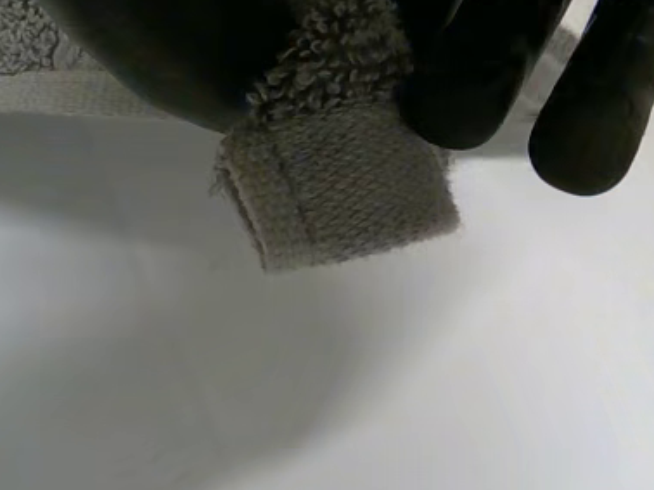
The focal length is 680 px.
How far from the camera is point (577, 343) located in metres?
0.28

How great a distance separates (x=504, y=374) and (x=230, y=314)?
10.8 centimetres

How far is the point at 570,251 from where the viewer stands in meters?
0.32

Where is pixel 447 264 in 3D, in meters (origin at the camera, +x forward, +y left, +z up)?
(0.263, -0.046, -0.007)

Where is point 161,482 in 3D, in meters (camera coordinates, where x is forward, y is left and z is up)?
(0.164, 0.038, -0.055)

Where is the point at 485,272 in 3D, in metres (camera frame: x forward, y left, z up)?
(0.272, -0.064, -0.011)

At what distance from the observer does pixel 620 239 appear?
0.35 metres

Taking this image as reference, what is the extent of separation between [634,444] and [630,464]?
0.43 inches

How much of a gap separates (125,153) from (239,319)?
59mm

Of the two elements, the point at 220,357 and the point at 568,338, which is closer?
the point at 220,357

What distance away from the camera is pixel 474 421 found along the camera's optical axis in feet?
0.75

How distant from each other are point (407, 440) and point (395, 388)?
16 mm

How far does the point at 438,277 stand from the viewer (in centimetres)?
25.5

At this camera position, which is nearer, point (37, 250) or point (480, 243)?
point (37, 250)

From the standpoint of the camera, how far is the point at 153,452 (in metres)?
0.17

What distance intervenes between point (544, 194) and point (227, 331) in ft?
0.65

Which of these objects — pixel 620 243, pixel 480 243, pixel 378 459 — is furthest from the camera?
pixel 620 243

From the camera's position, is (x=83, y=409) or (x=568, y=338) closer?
(x=83, y=409)

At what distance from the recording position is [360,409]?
0.21 meters

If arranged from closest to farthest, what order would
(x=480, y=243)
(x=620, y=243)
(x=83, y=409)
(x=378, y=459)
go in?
1. (x=83, y=409)
2. (x=378, y=459)
3. (x=480, y=243)
4. (x=620, y=243)

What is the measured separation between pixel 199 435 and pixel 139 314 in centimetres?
3.5

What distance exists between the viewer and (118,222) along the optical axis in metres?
0.19

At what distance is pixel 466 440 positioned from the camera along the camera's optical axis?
223mm
